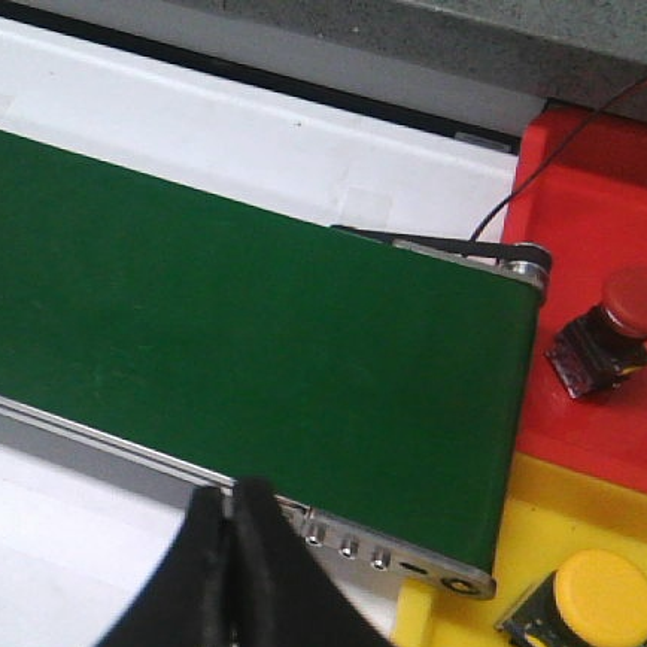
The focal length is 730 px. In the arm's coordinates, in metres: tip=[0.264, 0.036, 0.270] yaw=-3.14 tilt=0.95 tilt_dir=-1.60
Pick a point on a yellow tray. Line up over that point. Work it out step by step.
Yellow tray: pixel (543, 515)
Spot straight below the gripper: below the image
Gap right in the image ~ 0.166 m
Gap up in the image ~ 0.098 m
Image right, in the arm's axes = (cos(yaw), sin(yaw)) = (cos(-3.14), sin(-3.14)) = (-1.000, -0.002)
Image up, in the arm's axes = (-sin(yaw), cos(yaw)) = (0.002, -1.000)
Move = gap right * image right + gap up * image up = 0.166 * (-1.000, -0.002) + 0.098 * (0.002, -1.000) = (-0.166, -0.098) m
Target = tip + move = (0.264, 0.036) + (-0.166, -0.098) = (0.098, -0.062) m
Distance to move = sqrt((-0.166)**2 + (-0.098)**2) = 0.193 m
Lined up before the move (within 0.02 m)? 0.193 >= 0.02, so no
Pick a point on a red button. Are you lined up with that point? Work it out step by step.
Red button: pixel (623, 321)
Spot straight below the gripper: below the image
Gap right in the image ~ 0.192 m
Gap up in the image ~ 0.166 m
Image right, in the arm's axes = (cos(yaw), sin(yaw)) = (cos(-3.14), sin(-3.14)) = (-1.000, -0.002)
Image up, in the arm's axes = (-sin(yaw), cos(yaw)) = (0.002, -1.000)
Move = gap right * image right + gap up * image up = 0.192 * (-1.000, -0.002) + 0.166 * (0.002, -1.000) = (-0.192, -0.166) m
Target = tip + move = (0.264, 0.036) + (-0.192, -0.166) = (0.072, -0.130) m
Distance to move = sqrt((-0.192)**2 + (-0.166)**2) = 0.254 m
Lined up (within 0.02 m)? 0.254 >= 0.02, so no
